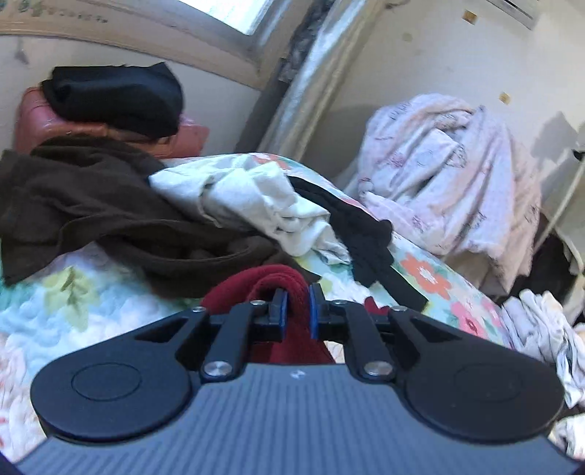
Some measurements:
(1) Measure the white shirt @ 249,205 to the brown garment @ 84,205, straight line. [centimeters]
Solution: Around 18.8 cm, point to point.
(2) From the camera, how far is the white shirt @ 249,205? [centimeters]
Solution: Depth: 30.5 cm.
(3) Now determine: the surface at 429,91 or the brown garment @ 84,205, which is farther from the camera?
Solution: It's the surface at 429,91.
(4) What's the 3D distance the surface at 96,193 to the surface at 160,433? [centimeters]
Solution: 29.6 cm
